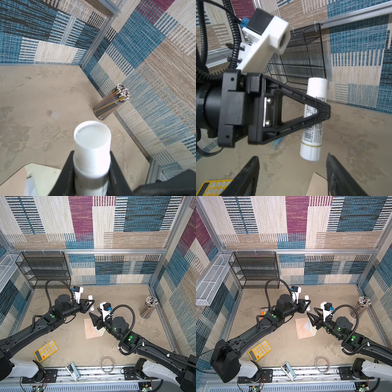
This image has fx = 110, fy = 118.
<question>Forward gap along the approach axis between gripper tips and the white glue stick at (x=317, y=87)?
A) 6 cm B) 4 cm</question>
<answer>A</answer>
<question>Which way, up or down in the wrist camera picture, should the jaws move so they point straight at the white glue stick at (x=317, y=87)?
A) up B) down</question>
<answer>A</answer>
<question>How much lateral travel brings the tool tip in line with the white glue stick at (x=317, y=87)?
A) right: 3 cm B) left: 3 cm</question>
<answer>A</answer>
